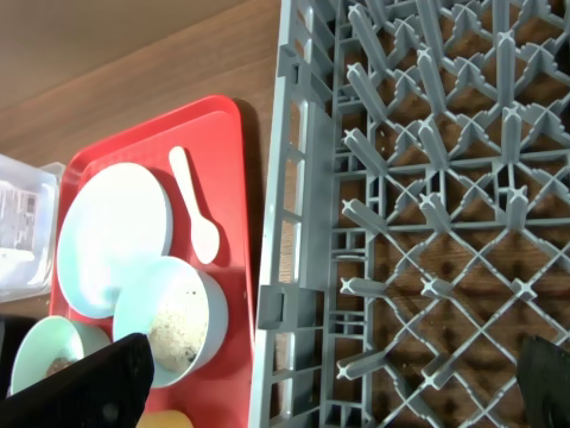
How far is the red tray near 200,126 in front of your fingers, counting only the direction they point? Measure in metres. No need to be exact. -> 0.38 m.
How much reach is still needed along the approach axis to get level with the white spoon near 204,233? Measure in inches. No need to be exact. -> 11 in.
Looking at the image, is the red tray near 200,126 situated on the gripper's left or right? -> Left.
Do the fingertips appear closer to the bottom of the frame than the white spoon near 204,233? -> Yes.
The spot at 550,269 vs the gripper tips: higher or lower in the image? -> Higher.
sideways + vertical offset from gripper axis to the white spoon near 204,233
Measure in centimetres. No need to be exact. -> Left 14 cm and down 12 cm.
